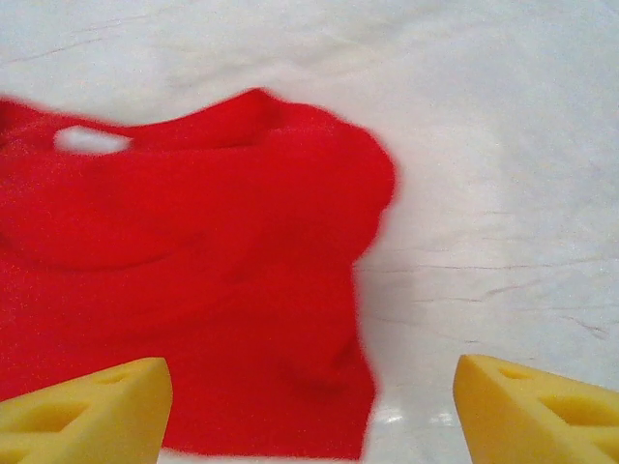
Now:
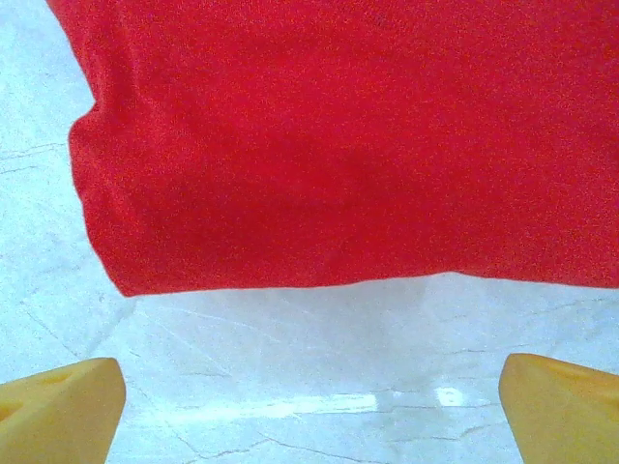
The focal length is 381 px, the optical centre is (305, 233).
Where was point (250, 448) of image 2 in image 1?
hidden
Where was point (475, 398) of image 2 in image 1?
[495, 260]
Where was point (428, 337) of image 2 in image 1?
[451, 199]
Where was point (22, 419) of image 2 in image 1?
on the gripper
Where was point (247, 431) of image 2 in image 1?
hidden
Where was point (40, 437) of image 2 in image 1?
on the gripper
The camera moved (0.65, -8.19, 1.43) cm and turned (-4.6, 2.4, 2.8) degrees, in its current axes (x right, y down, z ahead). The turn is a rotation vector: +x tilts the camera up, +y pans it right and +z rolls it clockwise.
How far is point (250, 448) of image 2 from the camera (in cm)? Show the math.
Same point in image 1: hidden, so can't triangulate
Depth ≈ 18.2 cm
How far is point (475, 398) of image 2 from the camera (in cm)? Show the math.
Same point in image 1: (495, 260)
Lens distortion: small
With the camera's turn undone = (495, 260) rotated by (4.6, -2.4, -2.8) degrees = (476, 220)
Parallax in y = 220 − 398 = -178 px
Pixels from centre = 220 − 233 = -13 px
Depth = (focal length × move down − pixels from centre × move ahead) / parallax = (381 × (-8.19) − (-13) × 1.43) / (-178) = (-3120.39 − (-18.59)) / (-178) = -3101.8 / (-178) = 17.4 cm
